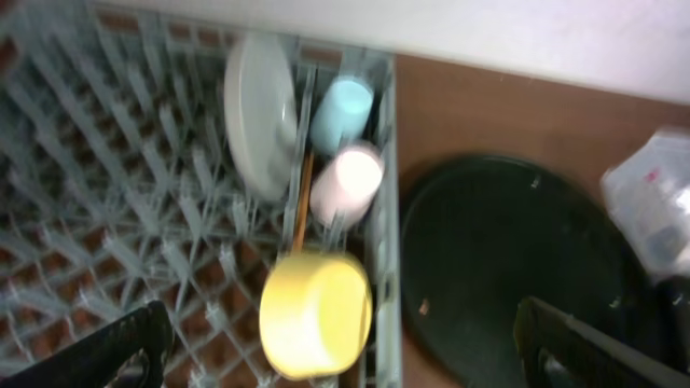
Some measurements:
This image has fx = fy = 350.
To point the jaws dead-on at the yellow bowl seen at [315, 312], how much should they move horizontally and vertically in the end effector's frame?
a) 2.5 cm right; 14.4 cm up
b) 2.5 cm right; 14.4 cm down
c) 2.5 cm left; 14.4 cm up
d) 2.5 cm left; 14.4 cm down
d
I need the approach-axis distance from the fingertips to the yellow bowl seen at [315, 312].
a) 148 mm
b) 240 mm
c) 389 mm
a
